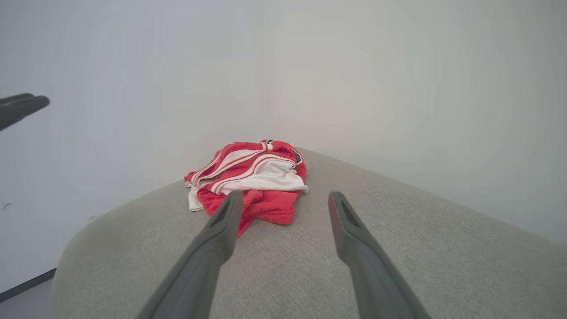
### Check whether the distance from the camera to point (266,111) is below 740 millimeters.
no

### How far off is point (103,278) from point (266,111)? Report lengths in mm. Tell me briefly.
About 767 millimeters, straight-line.

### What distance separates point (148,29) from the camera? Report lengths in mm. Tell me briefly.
Somewhere near 718 millimeters.

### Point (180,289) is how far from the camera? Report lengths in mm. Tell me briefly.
About 60 millimeters from the camera.

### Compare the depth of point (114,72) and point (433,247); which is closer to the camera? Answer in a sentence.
It's point (433,247).

